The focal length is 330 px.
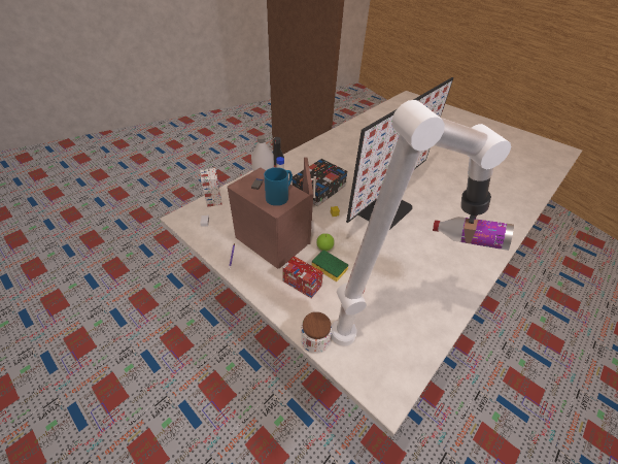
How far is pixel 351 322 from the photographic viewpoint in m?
0.942

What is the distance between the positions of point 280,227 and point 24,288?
1.882 m

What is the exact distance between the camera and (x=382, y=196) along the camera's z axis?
2.128 ft

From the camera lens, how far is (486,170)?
657 millimetres

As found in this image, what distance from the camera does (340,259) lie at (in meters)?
1.251

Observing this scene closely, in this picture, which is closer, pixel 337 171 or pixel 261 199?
pixel 261 199

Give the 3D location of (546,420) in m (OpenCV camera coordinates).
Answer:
(1.111, 0.879, 1.576)

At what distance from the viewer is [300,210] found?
1119mm

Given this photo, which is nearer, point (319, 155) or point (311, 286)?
point (311, 286)

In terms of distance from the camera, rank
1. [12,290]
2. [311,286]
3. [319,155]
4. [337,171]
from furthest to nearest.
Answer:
1. [12,290]
2. [319,155]
3. [337,171]
4. [311,286]

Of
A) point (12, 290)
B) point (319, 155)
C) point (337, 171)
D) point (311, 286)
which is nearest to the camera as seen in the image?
point (311, 286)

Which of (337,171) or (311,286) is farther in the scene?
(337,171)

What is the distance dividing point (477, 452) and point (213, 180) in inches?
64.25

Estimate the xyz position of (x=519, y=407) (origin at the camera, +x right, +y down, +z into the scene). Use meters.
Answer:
(1.008, 0.840, 1.609)

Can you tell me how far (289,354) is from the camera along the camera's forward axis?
174.4 centimetres

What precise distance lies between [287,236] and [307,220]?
10.3cm

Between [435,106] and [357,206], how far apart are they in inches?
19.72

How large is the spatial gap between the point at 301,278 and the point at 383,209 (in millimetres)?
498

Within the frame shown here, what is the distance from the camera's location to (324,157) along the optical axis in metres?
1.752

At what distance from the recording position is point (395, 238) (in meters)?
1.342

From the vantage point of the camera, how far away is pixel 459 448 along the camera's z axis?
1.476 metres

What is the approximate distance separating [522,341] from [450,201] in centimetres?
97.4

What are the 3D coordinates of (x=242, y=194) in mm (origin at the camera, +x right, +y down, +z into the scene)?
(-223, -127, 1107)
